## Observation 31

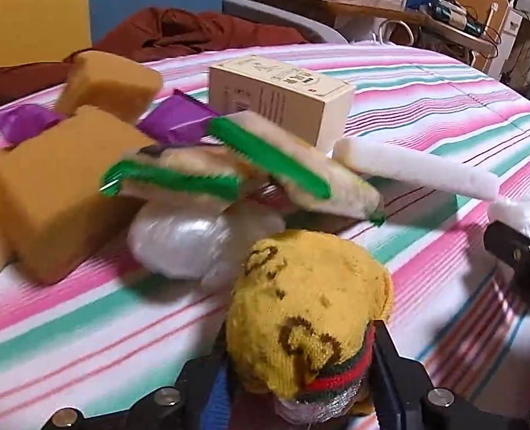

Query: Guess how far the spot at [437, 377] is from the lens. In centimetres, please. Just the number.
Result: 12.3
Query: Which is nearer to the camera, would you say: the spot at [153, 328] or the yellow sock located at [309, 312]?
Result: yellow sock located at [309, 312]
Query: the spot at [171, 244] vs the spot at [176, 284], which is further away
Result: spot at [176, 284]
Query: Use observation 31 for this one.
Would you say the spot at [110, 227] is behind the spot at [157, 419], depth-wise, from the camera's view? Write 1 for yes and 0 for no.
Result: 1
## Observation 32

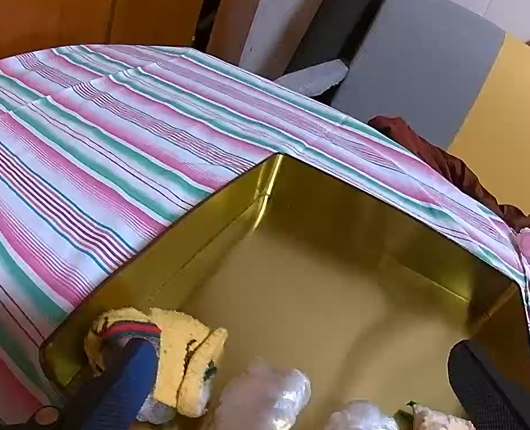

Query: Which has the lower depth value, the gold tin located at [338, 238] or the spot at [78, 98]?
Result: gold tin located at [338, 238]
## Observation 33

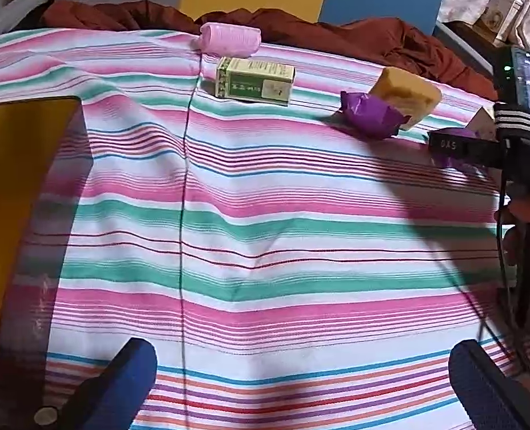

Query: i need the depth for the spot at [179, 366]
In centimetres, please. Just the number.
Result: 15.6
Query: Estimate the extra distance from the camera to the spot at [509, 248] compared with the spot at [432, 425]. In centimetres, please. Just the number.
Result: 6.9
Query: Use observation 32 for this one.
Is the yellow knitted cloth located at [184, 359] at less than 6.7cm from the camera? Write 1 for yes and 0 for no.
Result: 0
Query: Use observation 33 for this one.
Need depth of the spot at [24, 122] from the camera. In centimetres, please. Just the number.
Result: 21.0
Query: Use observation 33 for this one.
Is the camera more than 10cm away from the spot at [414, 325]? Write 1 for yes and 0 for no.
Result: 1
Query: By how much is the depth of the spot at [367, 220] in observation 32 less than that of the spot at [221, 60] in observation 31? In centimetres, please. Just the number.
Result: 6.8
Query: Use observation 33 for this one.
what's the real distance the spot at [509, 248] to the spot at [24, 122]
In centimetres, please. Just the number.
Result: 37.7
